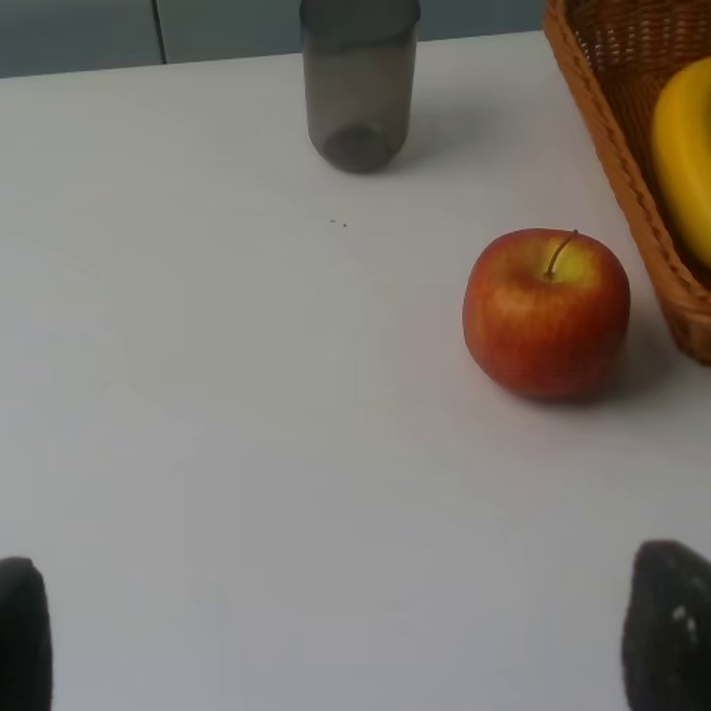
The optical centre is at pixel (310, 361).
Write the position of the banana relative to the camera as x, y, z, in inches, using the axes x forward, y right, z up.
19.1, 8.3, 3.5
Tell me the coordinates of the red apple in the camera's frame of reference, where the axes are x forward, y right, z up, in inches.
16.3, 4.3, 1.1
